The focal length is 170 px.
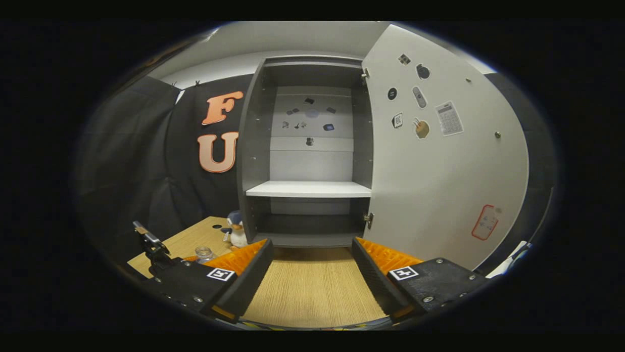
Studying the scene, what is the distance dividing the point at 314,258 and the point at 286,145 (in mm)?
473

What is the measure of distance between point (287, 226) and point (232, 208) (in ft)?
1.338

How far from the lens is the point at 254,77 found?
0.350 metres

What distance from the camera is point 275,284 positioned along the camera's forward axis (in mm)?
319

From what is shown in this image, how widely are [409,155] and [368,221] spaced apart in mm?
235

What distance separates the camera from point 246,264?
0.092m

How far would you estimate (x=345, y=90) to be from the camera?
61.5 cm

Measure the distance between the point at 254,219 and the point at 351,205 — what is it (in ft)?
1.248

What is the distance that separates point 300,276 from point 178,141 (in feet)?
3.321

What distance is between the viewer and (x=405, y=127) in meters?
0.238

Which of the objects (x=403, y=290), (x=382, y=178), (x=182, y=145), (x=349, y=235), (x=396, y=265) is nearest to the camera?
(x=403, y=290)

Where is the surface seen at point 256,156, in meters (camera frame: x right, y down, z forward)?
(-0.162, -0.065, 0.448)

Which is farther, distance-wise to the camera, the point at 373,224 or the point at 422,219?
the point at 373,224

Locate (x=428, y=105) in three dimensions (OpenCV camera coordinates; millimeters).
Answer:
(166, -116, 166)

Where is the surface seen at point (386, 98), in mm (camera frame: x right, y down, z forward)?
(164, -196, 292)

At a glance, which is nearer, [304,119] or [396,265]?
[396,265]

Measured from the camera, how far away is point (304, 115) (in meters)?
0.612

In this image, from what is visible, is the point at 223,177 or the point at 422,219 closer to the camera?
the point at 422,219

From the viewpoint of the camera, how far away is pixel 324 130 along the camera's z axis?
2.027 ft

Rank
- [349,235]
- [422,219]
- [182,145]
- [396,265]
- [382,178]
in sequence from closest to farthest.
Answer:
[396,265]
[422,219]
[382,178]
[349,235]
[182,145]

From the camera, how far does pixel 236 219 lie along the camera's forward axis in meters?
0.415

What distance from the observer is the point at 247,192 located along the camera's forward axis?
0.370m

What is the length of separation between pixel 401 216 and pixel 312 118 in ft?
1.734
